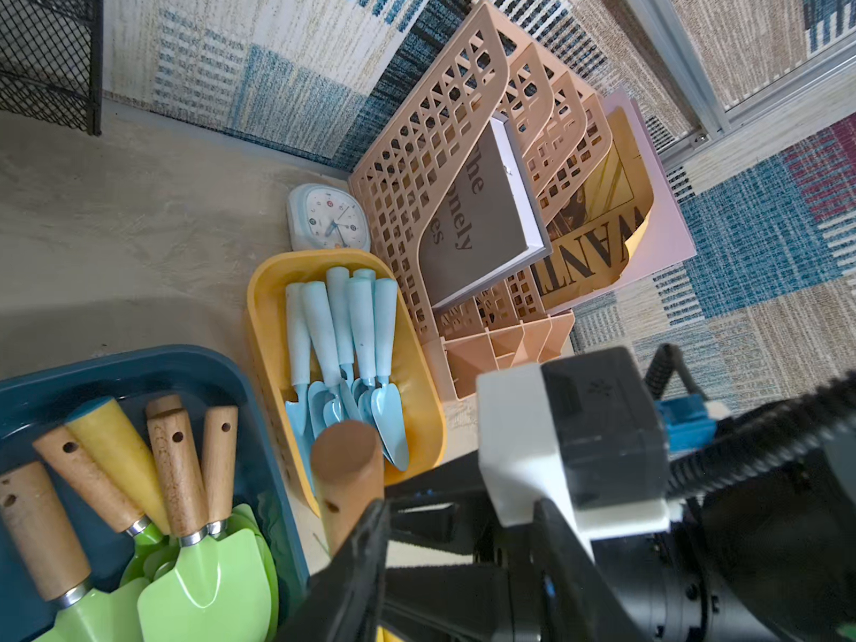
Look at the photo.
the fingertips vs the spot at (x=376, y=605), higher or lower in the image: higher
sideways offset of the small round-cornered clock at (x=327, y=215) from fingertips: 16.3 cm left
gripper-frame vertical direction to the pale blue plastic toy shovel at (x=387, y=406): down
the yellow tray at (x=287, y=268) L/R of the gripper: left
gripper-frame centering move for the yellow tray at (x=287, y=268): 17.5 cm left; 3.6 cm down
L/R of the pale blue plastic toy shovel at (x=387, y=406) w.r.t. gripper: left
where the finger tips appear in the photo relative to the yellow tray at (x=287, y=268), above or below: below
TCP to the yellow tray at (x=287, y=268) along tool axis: 26.9 cm
